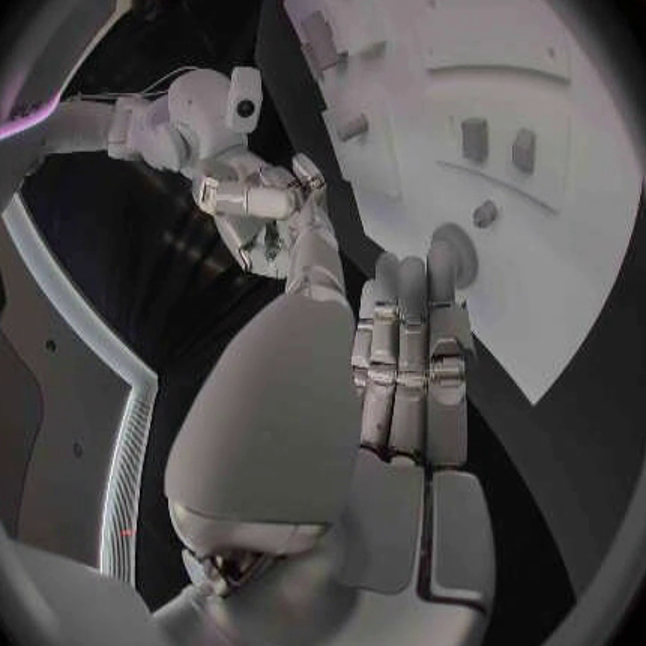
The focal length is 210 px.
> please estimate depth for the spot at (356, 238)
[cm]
~51.6 cm
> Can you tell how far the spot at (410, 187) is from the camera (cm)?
~20.7 cm
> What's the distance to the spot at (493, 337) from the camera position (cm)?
~18.3 cm
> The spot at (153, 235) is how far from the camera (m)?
~0.997 m
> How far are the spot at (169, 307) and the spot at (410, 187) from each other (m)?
~1.719 m
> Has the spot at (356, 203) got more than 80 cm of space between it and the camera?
No
